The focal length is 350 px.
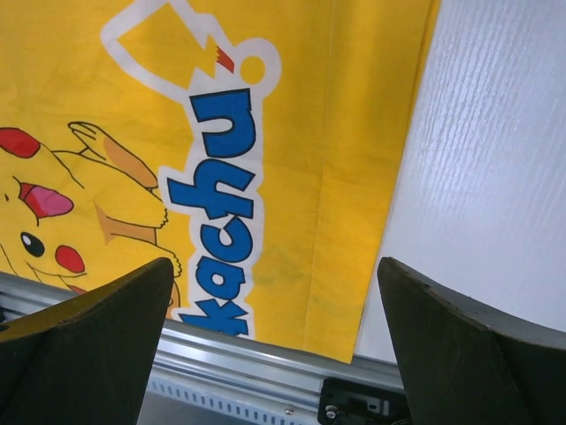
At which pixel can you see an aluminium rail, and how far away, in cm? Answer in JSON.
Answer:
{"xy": [248, 363], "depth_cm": 35.7}

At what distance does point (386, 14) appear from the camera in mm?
173

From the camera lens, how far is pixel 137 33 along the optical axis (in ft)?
0.692

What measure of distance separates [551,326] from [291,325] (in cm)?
19.5

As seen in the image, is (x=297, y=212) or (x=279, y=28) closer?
(x=279, y=28)

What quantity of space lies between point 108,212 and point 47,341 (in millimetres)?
250

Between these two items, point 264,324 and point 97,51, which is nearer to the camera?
point 97,51

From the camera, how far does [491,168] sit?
20.0 centimetres

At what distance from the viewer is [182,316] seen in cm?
34.3

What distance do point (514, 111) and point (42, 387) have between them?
8.84 inches

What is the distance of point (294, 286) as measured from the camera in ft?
0.930

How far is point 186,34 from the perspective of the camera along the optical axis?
0.204 m

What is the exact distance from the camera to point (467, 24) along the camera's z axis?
0.169 meters

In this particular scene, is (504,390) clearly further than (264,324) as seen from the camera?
No

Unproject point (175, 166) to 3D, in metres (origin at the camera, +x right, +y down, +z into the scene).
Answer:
(-0.078, -0.036, 0.252)

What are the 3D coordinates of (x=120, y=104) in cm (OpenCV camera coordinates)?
(-11.3, -7.7, 23.9)

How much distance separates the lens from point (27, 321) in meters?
0.080
